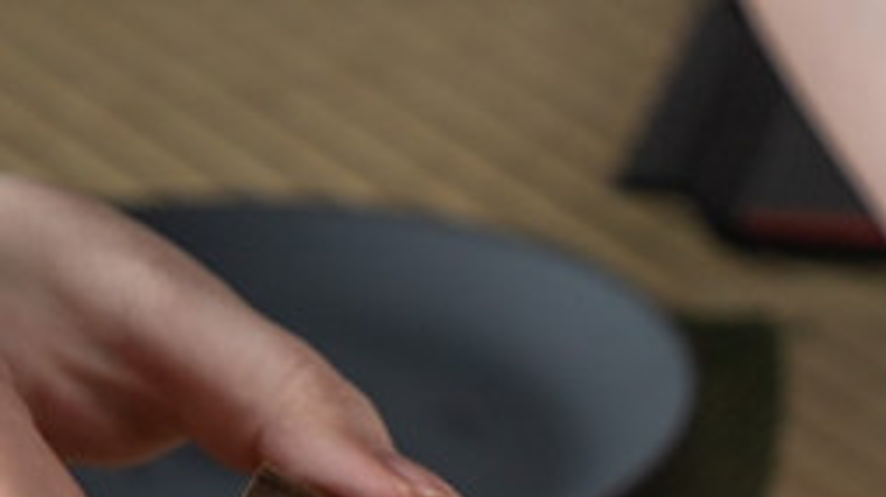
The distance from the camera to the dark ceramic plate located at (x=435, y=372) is 82.9 centimeters.
